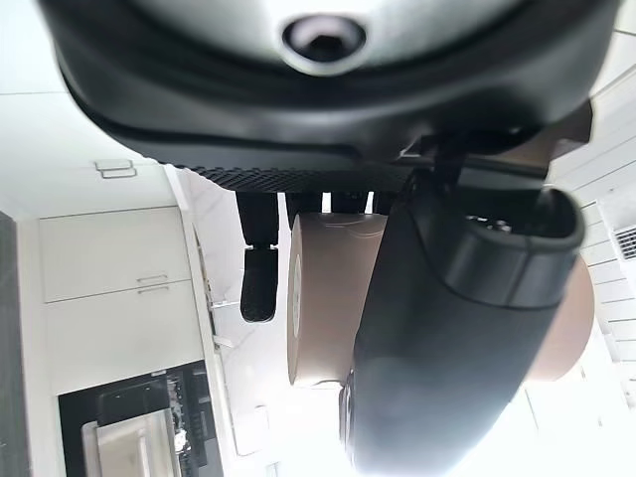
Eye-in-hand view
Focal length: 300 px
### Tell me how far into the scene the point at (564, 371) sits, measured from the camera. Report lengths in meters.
0.110

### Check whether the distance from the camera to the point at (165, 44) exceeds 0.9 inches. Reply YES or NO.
YES

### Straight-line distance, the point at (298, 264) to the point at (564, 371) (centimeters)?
10.5

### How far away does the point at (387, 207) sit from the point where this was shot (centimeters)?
12.9

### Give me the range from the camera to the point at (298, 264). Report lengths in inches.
4.3

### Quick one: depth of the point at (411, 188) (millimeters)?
62

